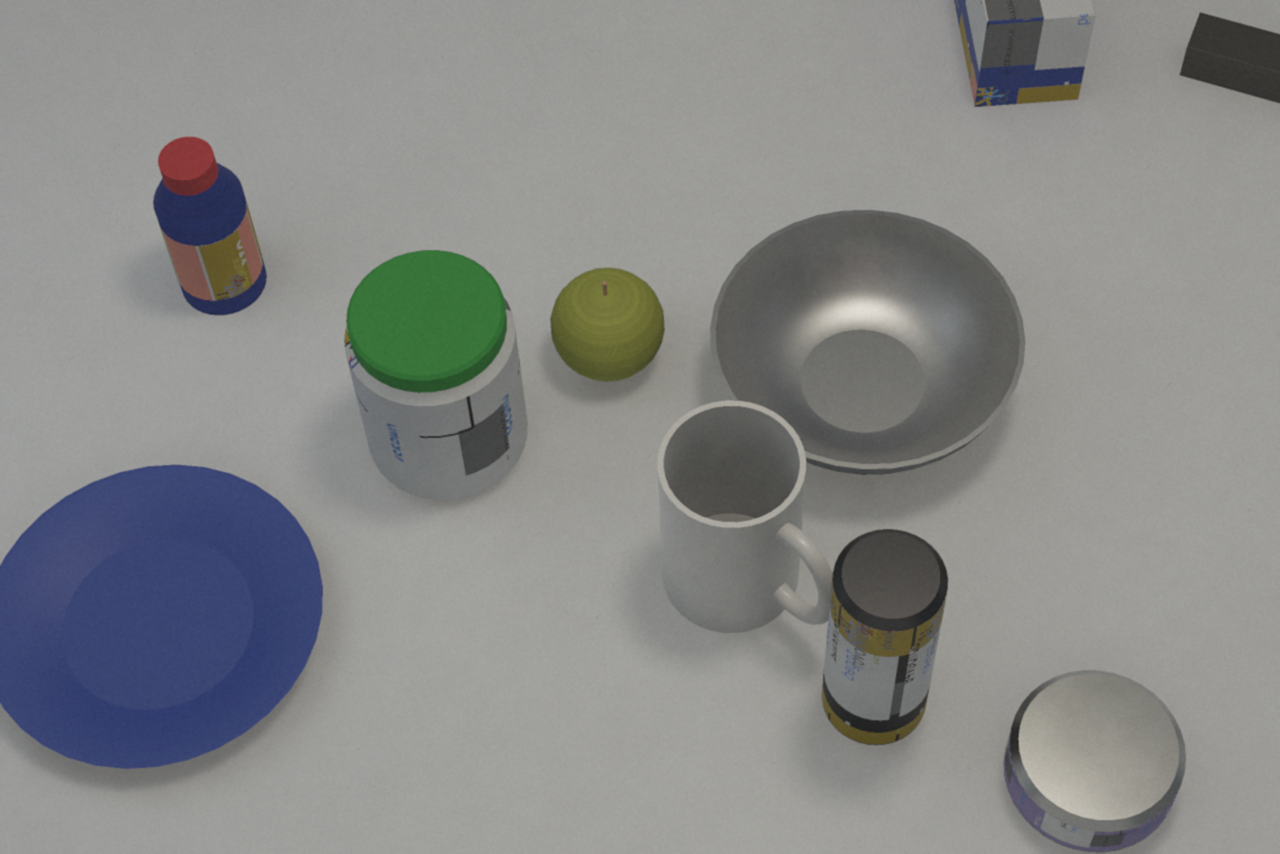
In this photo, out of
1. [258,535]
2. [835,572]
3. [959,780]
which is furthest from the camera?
[258,535]

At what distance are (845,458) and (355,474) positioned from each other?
0.871 ft

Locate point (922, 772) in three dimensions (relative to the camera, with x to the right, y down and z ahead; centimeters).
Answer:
(14.1, 17.2, 112.5)

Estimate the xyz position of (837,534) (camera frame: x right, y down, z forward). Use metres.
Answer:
(0.105, 0.057, 1.198)

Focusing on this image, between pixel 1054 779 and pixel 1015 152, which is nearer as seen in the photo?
pixel 1054 779

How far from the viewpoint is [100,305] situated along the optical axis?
4.238 ft

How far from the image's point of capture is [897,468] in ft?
3.82

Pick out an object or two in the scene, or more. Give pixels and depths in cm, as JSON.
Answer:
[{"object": "jar", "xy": [436, 374], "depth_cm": 111.7}]

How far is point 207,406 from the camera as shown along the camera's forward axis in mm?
1253

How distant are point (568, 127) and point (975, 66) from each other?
245 millimetres

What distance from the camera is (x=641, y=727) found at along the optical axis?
3.747 ft

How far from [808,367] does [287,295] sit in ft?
0.99

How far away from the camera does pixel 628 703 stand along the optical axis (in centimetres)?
114.9

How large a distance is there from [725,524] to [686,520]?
2.0 cm

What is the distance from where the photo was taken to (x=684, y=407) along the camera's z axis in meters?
1.24

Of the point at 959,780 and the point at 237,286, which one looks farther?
the point at 237,286

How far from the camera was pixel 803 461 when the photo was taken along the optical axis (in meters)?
1.09

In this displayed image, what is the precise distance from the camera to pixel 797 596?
114.6 centimetres
